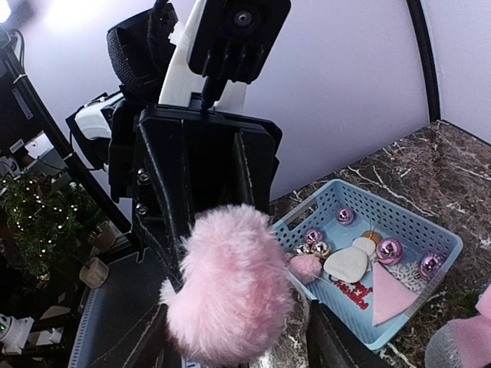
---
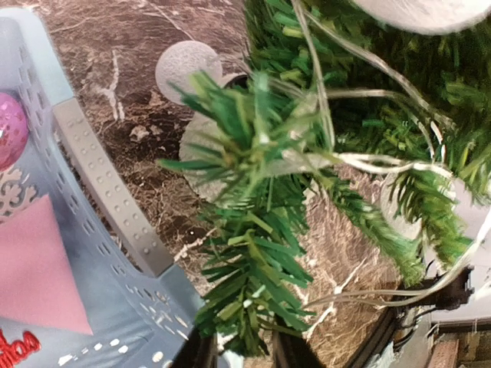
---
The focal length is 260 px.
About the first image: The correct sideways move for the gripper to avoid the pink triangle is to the left.
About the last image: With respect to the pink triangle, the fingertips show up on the right side of the frame.
